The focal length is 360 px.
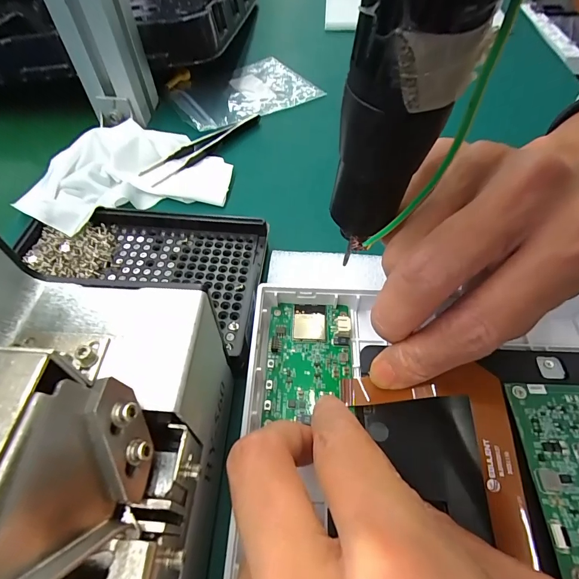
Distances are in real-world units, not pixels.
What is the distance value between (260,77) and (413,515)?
0.404 meters

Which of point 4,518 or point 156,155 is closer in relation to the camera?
point 4,518

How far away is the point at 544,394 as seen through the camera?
15.4 cm

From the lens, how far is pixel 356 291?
0.179 metres

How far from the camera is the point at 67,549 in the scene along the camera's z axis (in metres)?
0.070

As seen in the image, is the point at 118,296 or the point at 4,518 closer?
the point at 4,518

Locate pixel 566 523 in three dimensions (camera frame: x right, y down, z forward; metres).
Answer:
(0.097, 0.082, 0.127)

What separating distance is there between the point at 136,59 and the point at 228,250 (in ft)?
0.628

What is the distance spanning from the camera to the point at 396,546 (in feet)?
0.221

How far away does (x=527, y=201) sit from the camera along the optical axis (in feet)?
0.368

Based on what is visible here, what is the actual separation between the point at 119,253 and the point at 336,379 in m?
0.142

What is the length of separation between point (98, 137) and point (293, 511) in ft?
0.940

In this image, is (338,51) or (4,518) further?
(338,51)

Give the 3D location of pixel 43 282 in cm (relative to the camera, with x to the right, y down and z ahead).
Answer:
(-7.7, -0.2, 11.4)

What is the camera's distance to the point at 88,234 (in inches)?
8.50

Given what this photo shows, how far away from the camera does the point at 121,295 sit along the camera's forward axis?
11.2 cm

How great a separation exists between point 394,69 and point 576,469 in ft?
0.508

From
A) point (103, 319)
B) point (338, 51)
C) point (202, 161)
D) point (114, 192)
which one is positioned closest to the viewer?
point (103, 319)

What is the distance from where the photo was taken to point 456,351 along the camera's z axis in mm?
122

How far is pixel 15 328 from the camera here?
0.342ft

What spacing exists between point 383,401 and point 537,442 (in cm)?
6.1

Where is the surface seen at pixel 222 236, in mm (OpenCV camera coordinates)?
(-41, -32, 221)

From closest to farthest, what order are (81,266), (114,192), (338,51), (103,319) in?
(103,319) → (81,266) → (114,192) → (338,51)
